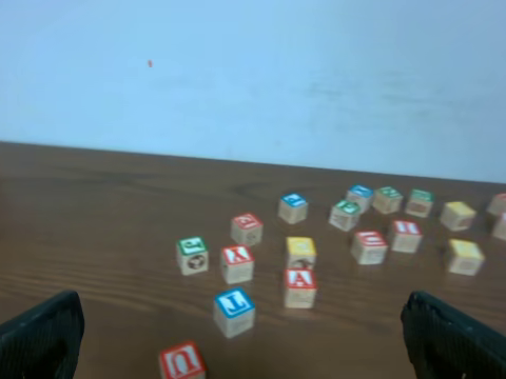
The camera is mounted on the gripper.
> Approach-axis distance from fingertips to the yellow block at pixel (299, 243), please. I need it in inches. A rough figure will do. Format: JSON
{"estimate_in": 11}
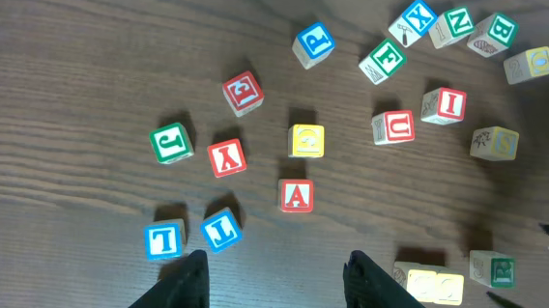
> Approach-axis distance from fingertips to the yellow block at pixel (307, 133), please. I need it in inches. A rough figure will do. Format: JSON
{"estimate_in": 8}
